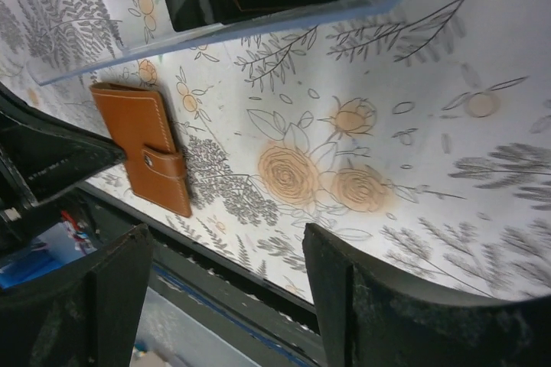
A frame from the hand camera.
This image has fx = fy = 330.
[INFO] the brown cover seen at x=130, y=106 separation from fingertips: 13 cm
